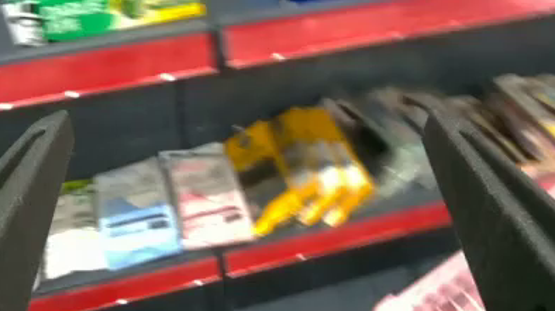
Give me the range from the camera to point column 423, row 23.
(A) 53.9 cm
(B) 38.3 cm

A

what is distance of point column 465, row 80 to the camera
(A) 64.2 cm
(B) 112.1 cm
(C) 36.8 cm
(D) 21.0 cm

B

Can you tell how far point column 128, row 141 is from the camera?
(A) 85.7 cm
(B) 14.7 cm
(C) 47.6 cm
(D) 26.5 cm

A

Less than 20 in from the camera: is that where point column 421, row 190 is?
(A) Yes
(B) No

B

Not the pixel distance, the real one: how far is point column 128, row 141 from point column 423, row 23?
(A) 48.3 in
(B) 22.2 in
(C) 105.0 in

B

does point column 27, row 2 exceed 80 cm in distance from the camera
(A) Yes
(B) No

B

